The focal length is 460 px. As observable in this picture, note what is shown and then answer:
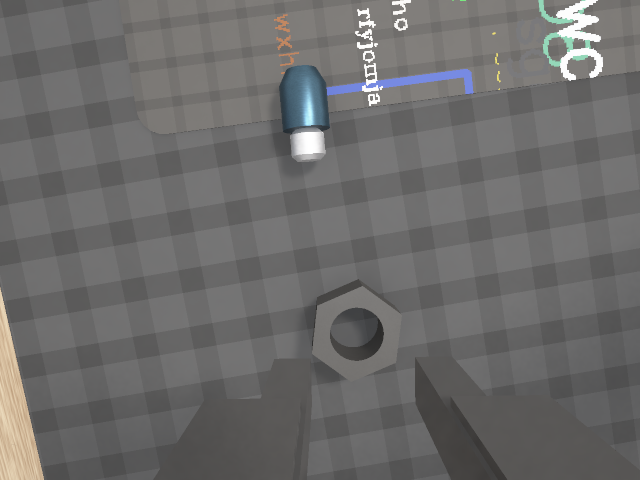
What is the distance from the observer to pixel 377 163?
22.5 centimetres

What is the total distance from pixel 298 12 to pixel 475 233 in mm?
135

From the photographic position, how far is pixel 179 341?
23.0 cm

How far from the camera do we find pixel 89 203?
0.738ft

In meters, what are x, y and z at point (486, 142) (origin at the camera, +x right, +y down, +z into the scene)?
(0.080, -0.047, 0.225)

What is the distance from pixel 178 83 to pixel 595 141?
20.2 cm

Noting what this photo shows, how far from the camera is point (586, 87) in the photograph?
8.79 inches

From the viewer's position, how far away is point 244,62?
22.0 centimetres

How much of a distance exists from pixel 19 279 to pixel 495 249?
234 mm

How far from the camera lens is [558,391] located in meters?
0.23

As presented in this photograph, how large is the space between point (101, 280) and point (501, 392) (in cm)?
20.6

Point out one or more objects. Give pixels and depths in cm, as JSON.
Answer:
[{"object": "nut", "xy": [367, 352], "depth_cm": 21.8}, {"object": "plug", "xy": [304, 111], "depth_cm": 20.1}]

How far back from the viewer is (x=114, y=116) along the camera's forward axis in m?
0.22

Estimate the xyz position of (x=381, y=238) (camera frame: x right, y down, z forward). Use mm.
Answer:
(30, -1, 227)

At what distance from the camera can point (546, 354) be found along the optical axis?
0.763 feet
